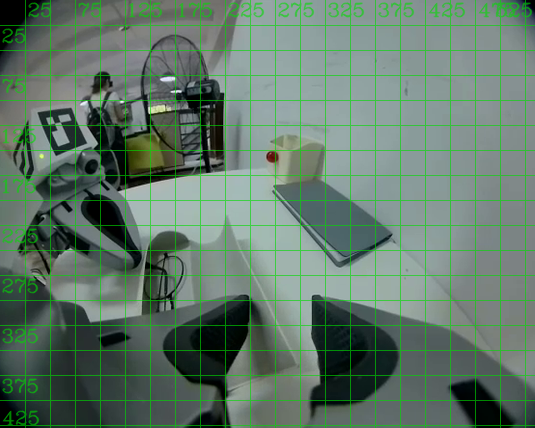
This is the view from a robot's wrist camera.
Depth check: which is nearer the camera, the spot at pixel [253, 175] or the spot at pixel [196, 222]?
The spot at pixel [196, 222]

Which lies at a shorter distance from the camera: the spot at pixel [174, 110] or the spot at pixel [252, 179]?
The spot at pixel [252, 179]

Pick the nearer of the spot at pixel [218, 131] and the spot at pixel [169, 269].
The spot at pixel [169, 269]

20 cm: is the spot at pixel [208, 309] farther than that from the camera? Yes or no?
No

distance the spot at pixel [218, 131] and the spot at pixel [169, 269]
287.8 cm

